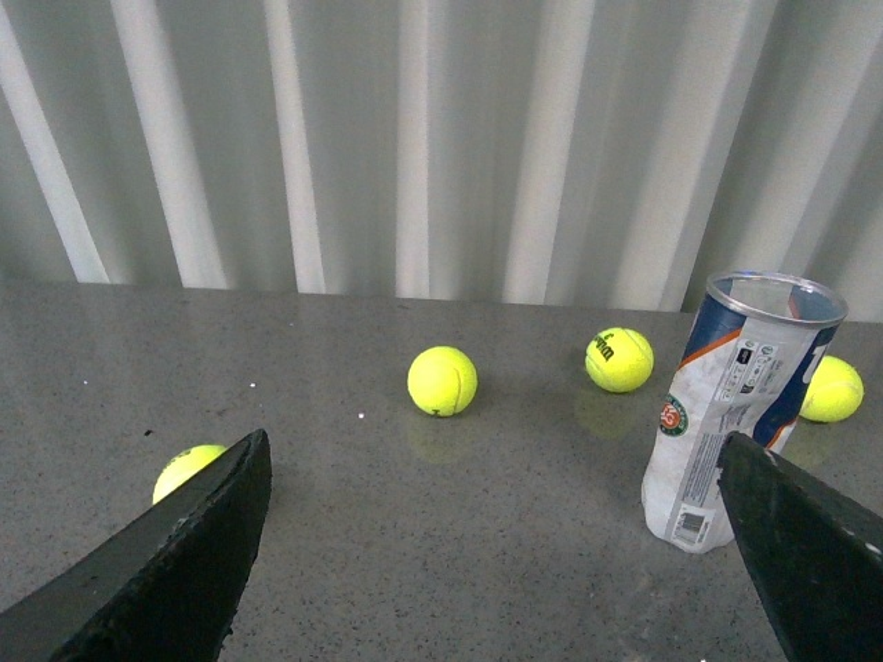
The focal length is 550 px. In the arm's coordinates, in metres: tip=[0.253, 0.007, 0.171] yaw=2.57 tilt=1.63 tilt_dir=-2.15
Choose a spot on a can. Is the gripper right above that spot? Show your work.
Can: pixel (731, 413)
Where the gripper would land: below the picture
Error right in the picture ≈ 0.179 m
Error up in the picture ≈ 0.206 m
Picture right, in the arm's axes = (cos(yaw), sin(yaw)) = (cos(2.57), sin(2.57)) = (-0.841, 0.541)
Picture up, in the arm's axes = (-sin(yaw), cos(yaw)) = (-0.541, -0.841)
Move = error right × picture right + error up × picture up = 0.179 × (-0.841, 0.541) + 0.206 × (-0.541, -0.841) = (-0.262, -0.076) m
Target = tip + move = (0.253, 0.007) + (-0.262, -0.076) = (-0.009, -0.069) m
Length of the move = √((-0.262)² + (-0.076)²) = 0.273 m
Lined up (within 0.02 m)? 0.273 ≥ 0.02, so no
